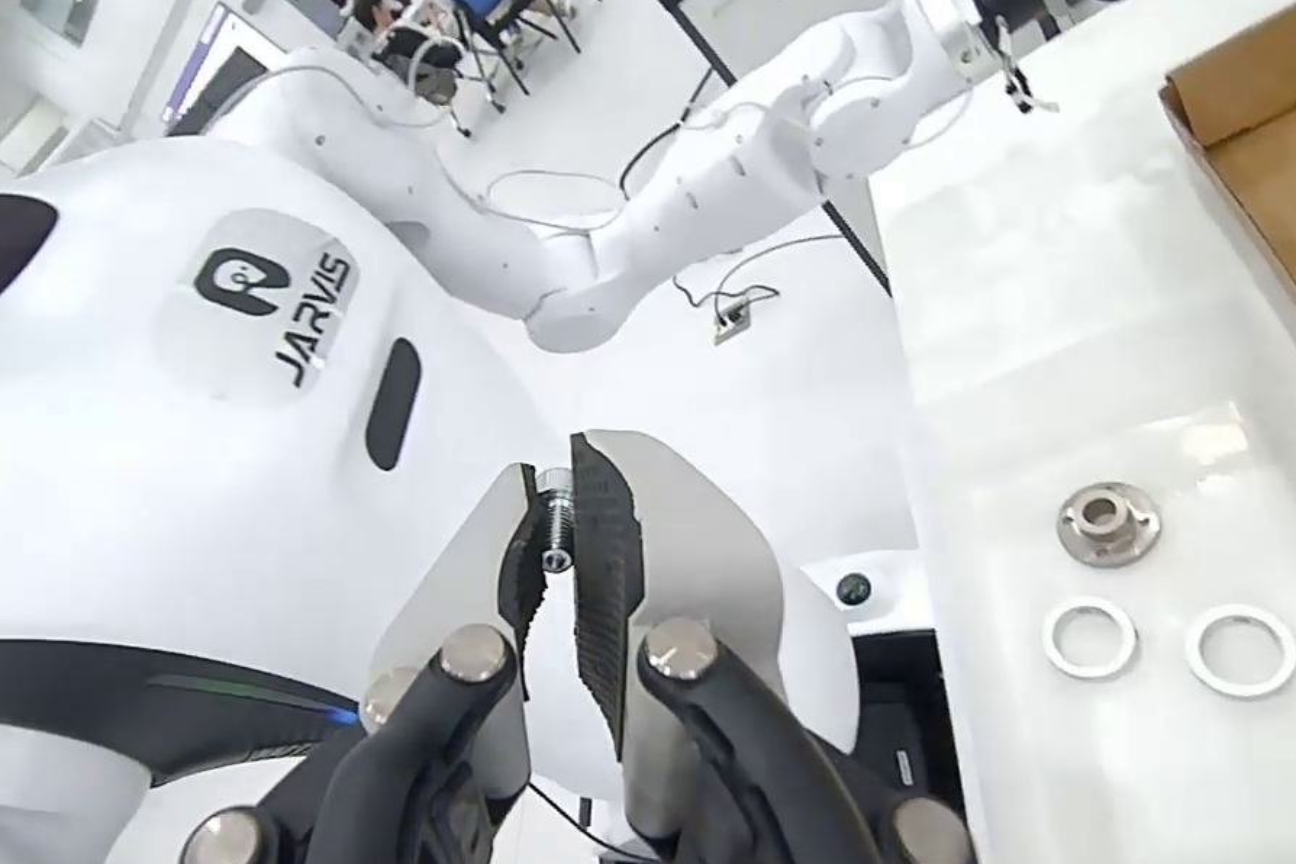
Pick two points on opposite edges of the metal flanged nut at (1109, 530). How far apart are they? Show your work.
Physical size: about 5.2 cm
Endpoints: (1109, 483), (1109, 568)
Size in pixels = 568 - 483 = 85 px
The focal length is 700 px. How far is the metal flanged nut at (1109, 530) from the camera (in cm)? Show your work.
Distance = focal length * physical size / size in pixels = 700 * 5.2 / 85 = 42.8 cm
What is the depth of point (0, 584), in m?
0.223
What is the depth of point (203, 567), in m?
0.243
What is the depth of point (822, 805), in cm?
6.8
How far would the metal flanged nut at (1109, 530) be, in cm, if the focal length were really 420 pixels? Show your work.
Distance = focal length * physical size / size in pixels = 420 * 5.2 / 85 = 25.7 cm
